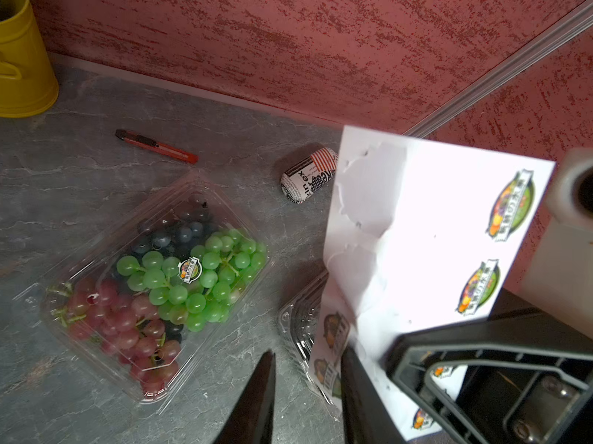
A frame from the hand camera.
Query: Could you estimate how far the mixed grapes seen at column 156, row 283 is from the camera? Answer in a sentence.
Result: Relative to the camera, the mixed grapes seen at column 156, row 283 sit at a depth of 0.255 meters.
Query: Does the spot at column 358, row 47 appear closer to the camera than the sheet seen at column 417, row 230 in this picture? Write 1 for yes and 0 for no.
Result: 0
Query: Give the depth of the spot at column 592, row 410 relative to the camera. Answer in a sentence.
Result: The estimated depth of the spot at column 592, row 410 from the camera is 0.086 meters.
